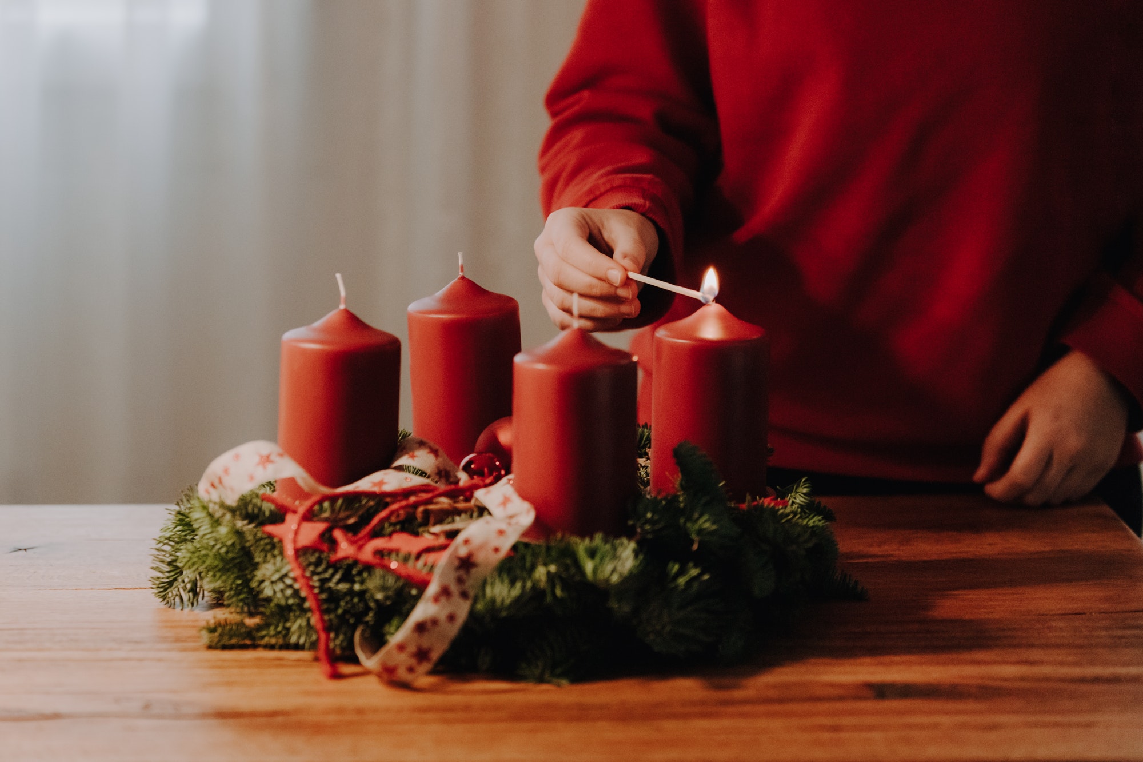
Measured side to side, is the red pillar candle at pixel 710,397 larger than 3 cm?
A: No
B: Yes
B

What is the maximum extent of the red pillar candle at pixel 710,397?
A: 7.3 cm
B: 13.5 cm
B

